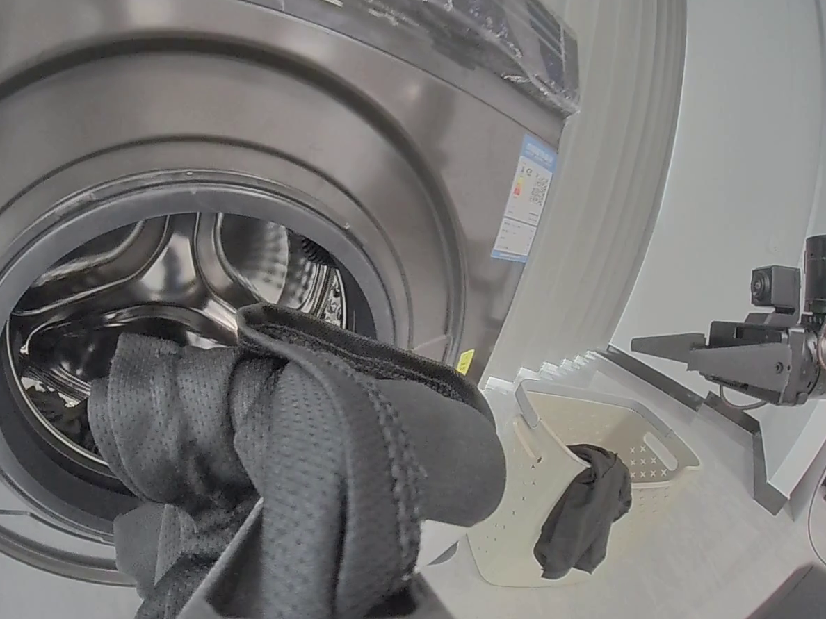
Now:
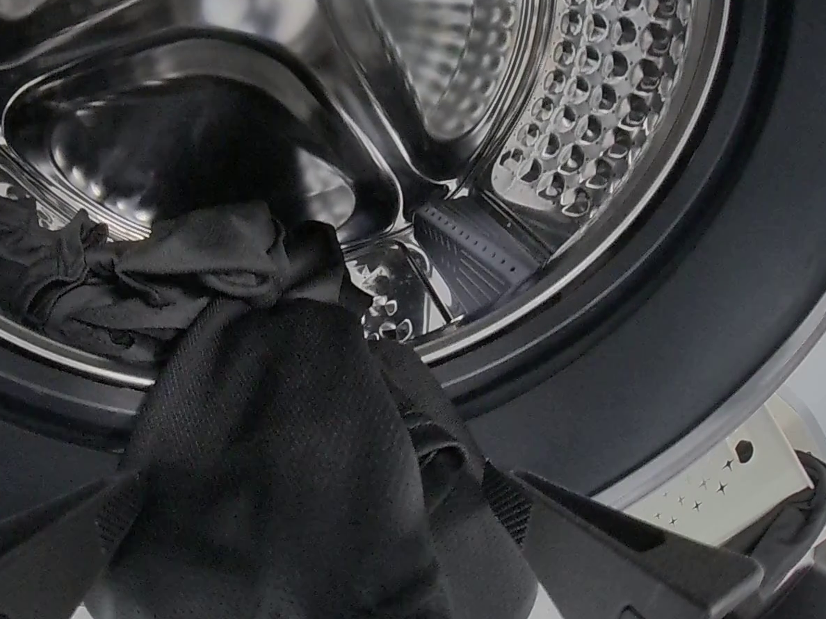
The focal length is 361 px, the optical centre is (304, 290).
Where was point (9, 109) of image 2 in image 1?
[31, 337]
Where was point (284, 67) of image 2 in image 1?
[185, 304]
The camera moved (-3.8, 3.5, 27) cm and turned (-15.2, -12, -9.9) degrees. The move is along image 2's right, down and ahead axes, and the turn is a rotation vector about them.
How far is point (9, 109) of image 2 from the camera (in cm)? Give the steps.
Same point in image 1: (31, 337)
Lens distortion: too large to triangulate
Estimated depth ≈ 22.8 cm
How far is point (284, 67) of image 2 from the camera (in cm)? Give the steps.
Same point in image 1: (185, 304)
Lens distortion: too large to triangulate
Estimated depth ≈ 25.1 cm
